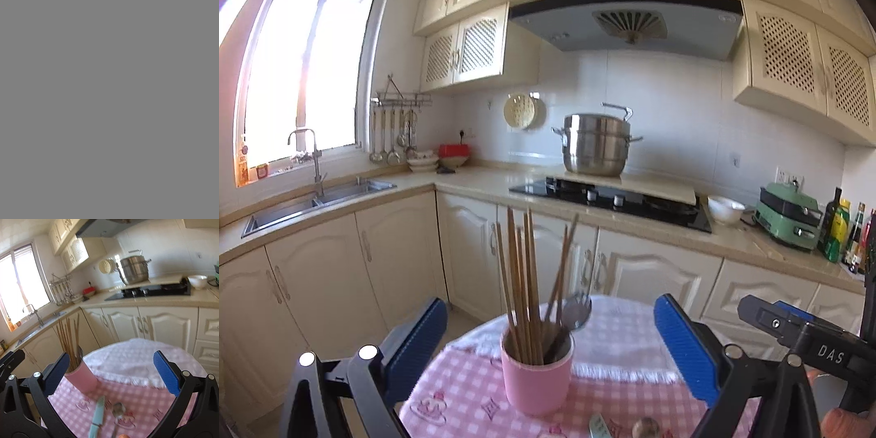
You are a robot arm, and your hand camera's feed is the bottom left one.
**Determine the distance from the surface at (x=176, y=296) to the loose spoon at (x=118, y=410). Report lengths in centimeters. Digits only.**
61.2

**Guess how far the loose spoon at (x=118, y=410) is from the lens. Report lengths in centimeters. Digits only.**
21.4

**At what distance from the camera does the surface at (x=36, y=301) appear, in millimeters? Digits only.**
1402

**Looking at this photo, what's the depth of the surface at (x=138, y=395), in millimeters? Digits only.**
239

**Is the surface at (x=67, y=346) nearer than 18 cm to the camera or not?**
No.

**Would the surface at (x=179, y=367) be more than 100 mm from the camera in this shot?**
Yes.

